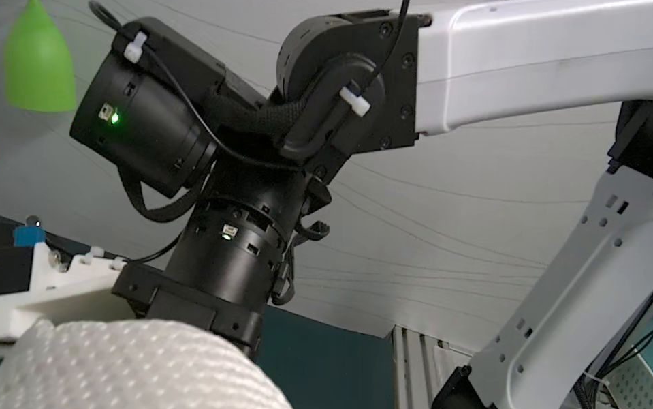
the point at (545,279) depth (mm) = 360
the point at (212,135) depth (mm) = 227
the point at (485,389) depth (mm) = 374
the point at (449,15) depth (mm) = 233
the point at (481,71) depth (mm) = 243
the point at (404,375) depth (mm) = 615
